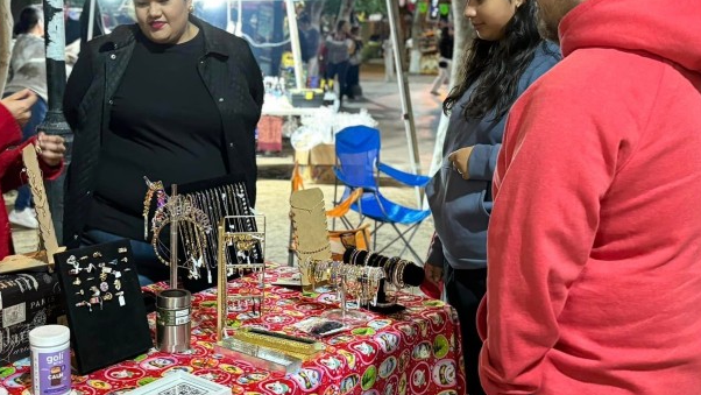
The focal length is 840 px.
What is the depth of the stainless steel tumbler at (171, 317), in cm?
210.7
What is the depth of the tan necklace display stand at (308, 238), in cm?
254.9
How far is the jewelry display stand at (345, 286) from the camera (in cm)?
241.8
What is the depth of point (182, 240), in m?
2.422
